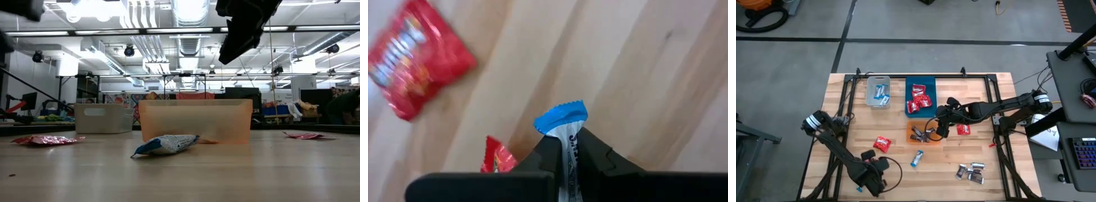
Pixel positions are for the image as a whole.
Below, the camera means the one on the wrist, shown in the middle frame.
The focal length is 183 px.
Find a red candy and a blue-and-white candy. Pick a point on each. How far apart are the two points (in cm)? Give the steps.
Red candy: pixel (416, 56), depth: about 14.2 cm
Blue-and-white candy: pixel (562, 121), depth: about 9.6 cm
Difference in the image plane: about 12.1 cm
Depth difference = 14.2 - 9.6 = 4.6 cm
Straight-line distance = sqrt(difference in the image plane^2 + depth difference^2) = sqrt(12.1^2 + 4.6^2) = 12.9 cm
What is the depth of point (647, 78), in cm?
13.6
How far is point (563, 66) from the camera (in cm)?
14.1
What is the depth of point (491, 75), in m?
0.148
